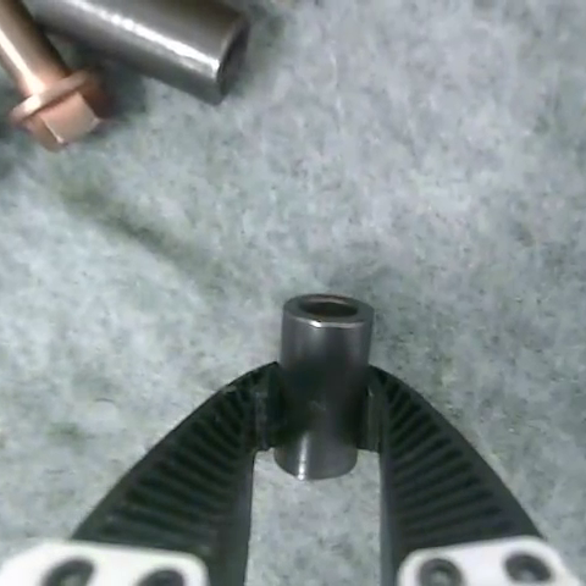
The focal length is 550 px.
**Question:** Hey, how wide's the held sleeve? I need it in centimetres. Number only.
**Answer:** 1.7

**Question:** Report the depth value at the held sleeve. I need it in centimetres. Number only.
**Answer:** 10.7

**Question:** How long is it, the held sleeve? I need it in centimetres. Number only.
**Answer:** 3.9

